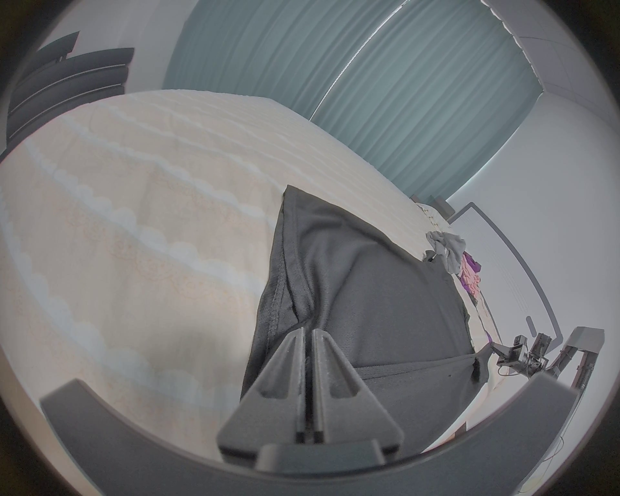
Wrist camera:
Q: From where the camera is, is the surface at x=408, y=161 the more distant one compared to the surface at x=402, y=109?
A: yes
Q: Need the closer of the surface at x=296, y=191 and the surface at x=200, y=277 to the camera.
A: the surface at x=200, y=277
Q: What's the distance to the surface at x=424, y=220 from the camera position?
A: about 98.9 cm
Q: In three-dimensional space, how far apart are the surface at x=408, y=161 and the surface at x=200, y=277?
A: about 192.6 cm
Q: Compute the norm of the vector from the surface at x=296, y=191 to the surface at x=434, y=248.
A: about 69.1 cm
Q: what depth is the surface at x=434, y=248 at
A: about 61.9 cm
